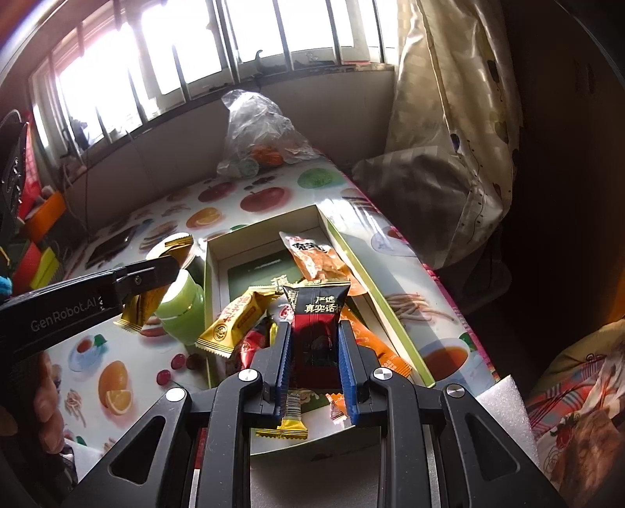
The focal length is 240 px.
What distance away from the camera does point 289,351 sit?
102 millimetres

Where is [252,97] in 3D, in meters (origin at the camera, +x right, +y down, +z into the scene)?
(-0.117, -0.332, 0.379)

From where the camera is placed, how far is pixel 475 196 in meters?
0.447

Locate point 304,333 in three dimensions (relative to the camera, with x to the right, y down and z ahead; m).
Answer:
(-0.003, 0.033, 0.113)

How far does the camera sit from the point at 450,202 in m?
0.481

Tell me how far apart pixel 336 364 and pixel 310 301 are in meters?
0.035

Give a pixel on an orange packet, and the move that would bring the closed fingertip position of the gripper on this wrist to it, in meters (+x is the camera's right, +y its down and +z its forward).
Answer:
[316,257], offset (0.004, -0.045, 0.112)

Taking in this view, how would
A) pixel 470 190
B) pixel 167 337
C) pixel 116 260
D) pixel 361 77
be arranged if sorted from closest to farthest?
pixel 167 337 < pixel 116 260 < pixel 470 190 < pixel 361 77

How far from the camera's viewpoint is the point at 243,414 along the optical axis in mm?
63

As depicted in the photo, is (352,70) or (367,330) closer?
(367,330)

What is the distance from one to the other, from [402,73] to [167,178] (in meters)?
0.717

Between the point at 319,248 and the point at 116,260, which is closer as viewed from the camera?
the point at 319,248

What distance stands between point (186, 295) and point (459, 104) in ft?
1.990

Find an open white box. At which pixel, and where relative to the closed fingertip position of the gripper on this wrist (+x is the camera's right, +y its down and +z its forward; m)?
(351, 254), offset (0.036, -0.047, 0.094)

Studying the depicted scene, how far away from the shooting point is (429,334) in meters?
0.183

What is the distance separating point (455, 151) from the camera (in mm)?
418

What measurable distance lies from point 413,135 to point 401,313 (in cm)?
57.9

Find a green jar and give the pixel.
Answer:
[183,308]

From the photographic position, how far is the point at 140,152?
0.491 m

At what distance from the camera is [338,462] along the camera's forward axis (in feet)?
0.415
